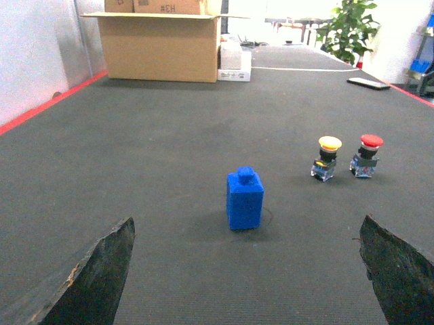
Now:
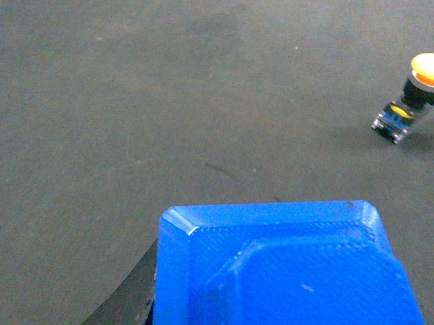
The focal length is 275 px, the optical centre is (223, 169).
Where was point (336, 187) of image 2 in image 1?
[292, 201]
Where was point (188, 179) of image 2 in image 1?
[215, 201]
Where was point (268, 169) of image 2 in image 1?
hidden
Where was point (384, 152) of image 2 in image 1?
[318, 185]
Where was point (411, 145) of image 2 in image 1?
[332, 182]
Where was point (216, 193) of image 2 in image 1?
hidden
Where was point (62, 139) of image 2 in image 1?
[142, 187]
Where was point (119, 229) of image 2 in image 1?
[184, 222]
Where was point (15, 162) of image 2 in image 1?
[120, 197]
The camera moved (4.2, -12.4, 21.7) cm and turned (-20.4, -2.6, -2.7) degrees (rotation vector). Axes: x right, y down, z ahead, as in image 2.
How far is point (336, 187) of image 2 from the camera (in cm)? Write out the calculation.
In image 1: (292, 201)
Lens distortion: small
Corrected for the turn = (292, 201) rotated by (20.4, 2.6, 2.7) degrees = (308, 105)
Parallax in y = 105 − 187 = -82 px
Pixels from centre = 105 − 169 = -64 px
Depth = (focal length × move down − pixels from centre × move ahead) ÷ parallax = (275 × (-12.4) − (-64) × 21.7) ÷ (-82) = (-3410 − (-1388.8)) ÷ (-82) = -2021.2 ÷ (-82) = 24.6 cm
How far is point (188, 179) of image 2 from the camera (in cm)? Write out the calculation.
In image 1: (215, 201)
Lens distortion: small
Corrected for the turn = (215, 201) rotated by (20.4, 2.6, 2.7) degrees = (228, 102)
Parallax in y = 102 − 179 = -77 px
Pixels from centre = 102 − 169 = -67 px
Depth = (focal length × move down − pixels from centre × move ahead) ÷ parallax = (275 × (-12.4) − (-67) × 21.7) ÷ (-77) = (-3410 − (-1453.9)) ÷ (-77) = -1956.1 ÷ (-77) = 25.4 cm
